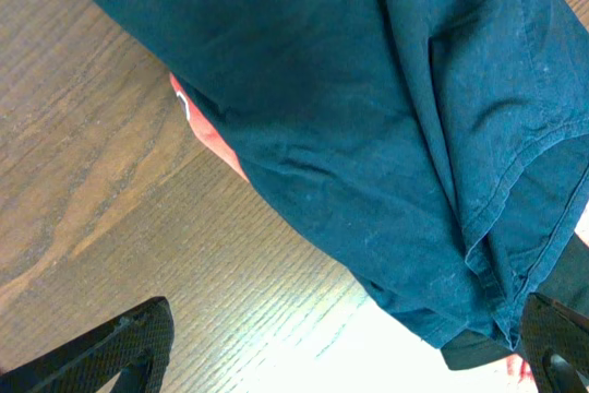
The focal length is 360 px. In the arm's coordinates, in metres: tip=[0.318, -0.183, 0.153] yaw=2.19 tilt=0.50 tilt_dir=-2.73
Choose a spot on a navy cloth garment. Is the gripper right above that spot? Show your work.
Navy cloth garment: pixel (423, 119)
Going straight down, the gripper lands at: (319, 257)
Offset right in the picture ≈ 0.059 m
Offset up in the picture ≈ 0.088 m
Picture right, in the arm's axes = (cos(yaw), sin(yaw)) = (cos(2.19), sin(2.19)) = (-0.580, 0.814)
Picture up, in the arm's axes = (-sin(yaw), cos(yaw)) = (-0.814, -0.580)
Move = offset right · picture right + offset up · picture up = 0.059 · (-0.580, 0.814) + 0.088 · (-0.814, -0.580) = (-0.106, -0.003) m
Target = tip + move = (0.318, -0.183) + (-0.106, -0.003) = (0.212, -0.186) m
Distance to move = √((-0.106)² + (-0.003)²) = 0.106 m
Lined up (within 0.02 m)? 0.106 ≥ 0.02, so no
